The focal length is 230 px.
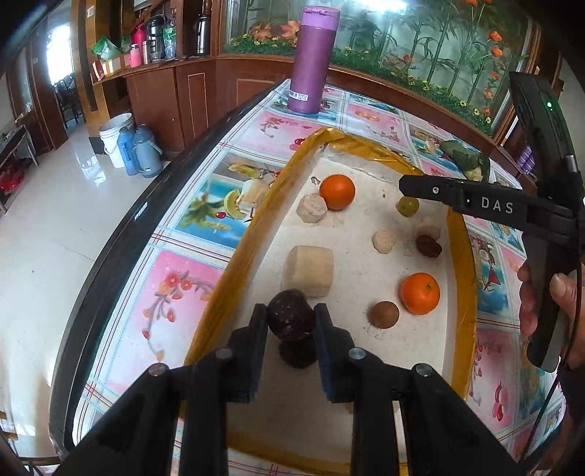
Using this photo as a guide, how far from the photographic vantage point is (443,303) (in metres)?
0.177

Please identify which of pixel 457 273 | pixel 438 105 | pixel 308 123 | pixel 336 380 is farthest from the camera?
pixel 438 105

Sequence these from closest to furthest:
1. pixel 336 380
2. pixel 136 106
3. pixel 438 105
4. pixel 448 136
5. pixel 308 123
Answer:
1. pixel 336 380
2. pixel 308 123
3. pixel 448 136
4. pixel 438 105
5. pixel 136 106

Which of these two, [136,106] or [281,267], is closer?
[281,267]

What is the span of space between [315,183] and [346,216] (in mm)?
51

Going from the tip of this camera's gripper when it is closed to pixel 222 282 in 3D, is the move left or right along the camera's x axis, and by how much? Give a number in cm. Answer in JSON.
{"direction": "left", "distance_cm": 3.6}

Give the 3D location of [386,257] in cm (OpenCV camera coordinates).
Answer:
(9.2, 0.5, 19.9)

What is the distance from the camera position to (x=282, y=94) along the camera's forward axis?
386 millimetres

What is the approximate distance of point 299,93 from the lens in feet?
1.071

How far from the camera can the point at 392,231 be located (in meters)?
0.217

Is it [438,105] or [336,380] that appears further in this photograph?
[438,105]

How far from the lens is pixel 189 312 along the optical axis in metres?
0.150

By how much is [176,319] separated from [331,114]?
0.428 meters

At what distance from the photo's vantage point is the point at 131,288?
150 millimetres

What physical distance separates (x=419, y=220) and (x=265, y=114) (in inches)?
11.39

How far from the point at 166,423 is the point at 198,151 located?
0.914ft

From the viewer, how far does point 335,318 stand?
0.529 ft

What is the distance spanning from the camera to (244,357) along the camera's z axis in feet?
0.242

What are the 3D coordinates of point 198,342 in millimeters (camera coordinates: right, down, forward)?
(-47, 46, 103)

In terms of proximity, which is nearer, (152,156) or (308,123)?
(308,123)

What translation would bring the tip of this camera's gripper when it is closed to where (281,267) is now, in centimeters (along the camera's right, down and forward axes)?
(-0.6, -2.3, 4.7)

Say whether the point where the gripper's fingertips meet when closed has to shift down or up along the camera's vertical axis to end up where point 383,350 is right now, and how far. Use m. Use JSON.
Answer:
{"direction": "down", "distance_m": 0.041}

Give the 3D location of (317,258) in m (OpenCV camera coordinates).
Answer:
(0.019, 0.004, 0.150)

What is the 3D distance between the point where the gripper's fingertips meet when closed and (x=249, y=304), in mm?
39

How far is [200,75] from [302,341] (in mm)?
1423

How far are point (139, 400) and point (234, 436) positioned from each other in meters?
0.093

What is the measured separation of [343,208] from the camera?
21.5cm
